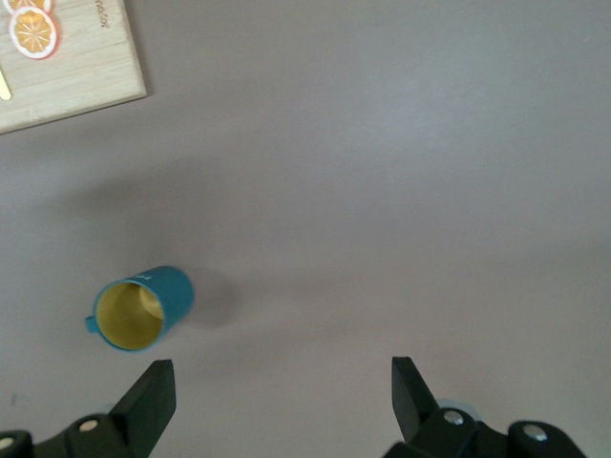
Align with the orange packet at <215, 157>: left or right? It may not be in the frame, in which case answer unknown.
unknown
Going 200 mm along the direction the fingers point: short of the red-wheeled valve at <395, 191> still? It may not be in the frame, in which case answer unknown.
unknown
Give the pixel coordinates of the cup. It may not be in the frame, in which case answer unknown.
<143, 307>
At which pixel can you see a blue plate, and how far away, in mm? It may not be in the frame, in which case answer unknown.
unknown
